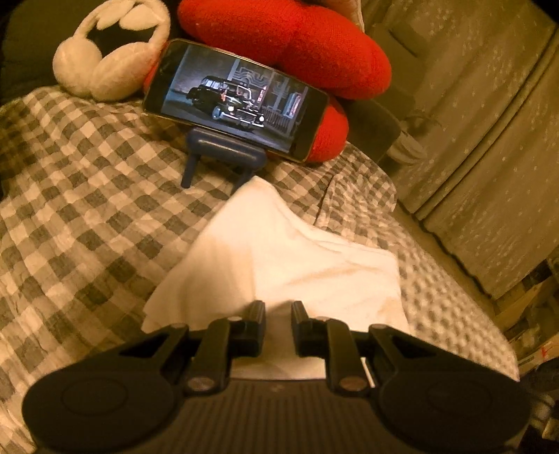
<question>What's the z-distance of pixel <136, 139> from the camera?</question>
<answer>About 8.8 inches</answer>
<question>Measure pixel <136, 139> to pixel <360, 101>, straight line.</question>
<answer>About 18.3 inches</answer>
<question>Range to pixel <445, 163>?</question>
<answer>About 56.3 inches</answer>
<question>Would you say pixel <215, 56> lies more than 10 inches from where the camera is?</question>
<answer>No</answer>
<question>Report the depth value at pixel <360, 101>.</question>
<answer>About 19.1 inches</answer>
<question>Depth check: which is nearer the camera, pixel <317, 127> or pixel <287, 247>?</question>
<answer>Pixel <287, 247></answer>
